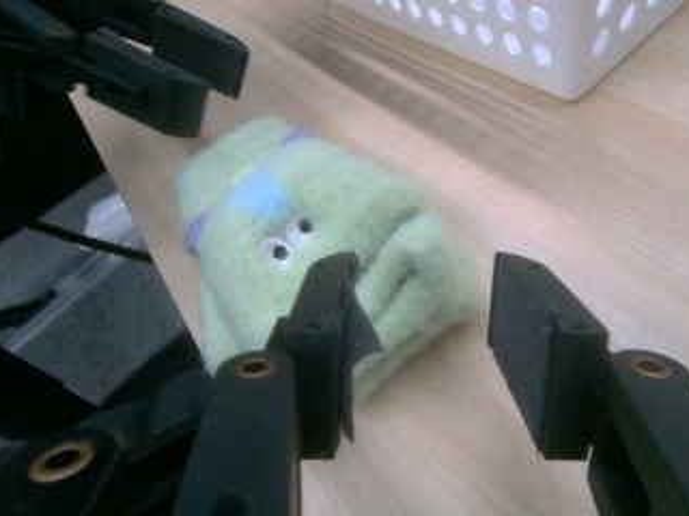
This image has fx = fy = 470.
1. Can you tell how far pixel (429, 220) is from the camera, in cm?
about 12.6 cm
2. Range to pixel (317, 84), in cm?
about 25.3 cm
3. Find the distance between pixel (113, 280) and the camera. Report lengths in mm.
about 1229 mm
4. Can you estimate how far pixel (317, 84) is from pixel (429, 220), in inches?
about 6.2 in
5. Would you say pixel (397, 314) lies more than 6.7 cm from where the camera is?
yes
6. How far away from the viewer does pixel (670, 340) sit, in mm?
about 126 mm
